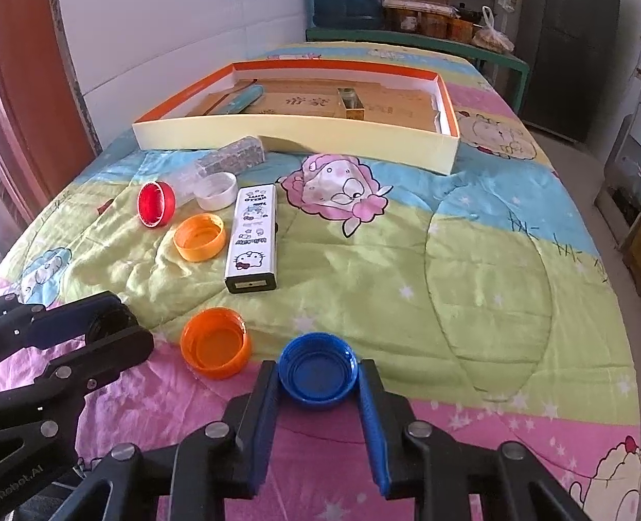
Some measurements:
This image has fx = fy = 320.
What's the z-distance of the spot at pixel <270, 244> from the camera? 0.162 metres
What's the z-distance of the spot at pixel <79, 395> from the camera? 0.088 metres
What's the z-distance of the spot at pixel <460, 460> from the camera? 0.061 metres
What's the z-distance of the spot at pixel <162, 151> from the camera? 0.271 metres
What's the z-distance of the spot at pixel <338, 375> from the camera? 0.120 metres
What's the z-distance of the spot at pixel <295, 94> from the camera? 0.338 metres
